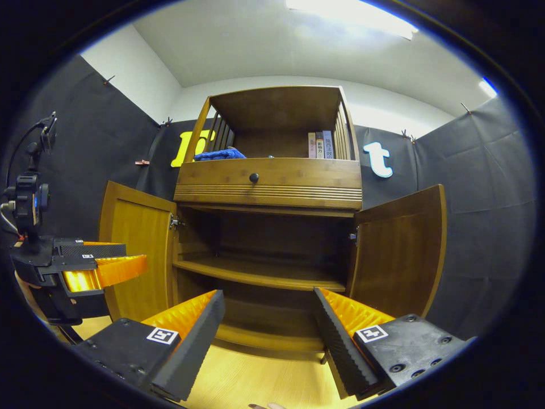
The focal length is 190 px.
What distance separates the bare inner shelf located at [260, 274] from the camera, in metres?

0.524 m

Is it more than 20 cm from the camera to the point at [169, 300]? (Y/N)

Y

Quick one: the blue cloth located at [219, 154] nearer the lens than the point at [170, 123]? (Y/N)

Y

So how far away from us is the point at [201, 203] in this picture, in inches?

19.9 in

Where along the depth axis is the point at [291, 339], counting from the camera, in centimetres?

46.8 cm

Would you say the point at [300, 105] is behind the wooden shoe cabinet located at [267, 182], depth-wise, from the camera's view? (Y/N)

Y

